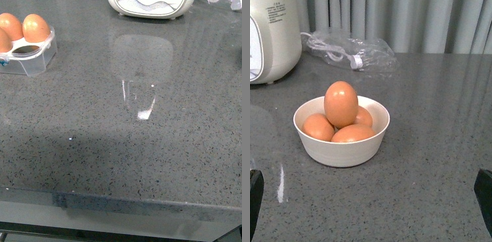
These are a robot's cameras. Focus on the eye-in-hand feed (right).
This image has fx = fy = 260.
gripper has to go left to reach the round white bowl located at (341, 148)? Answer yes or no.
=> yes
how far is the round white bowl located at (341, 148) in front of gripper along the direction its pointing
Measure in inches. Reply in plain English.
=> To be level with the round white bowl located at (341, 148), the gripper must still advance 6.0 in.
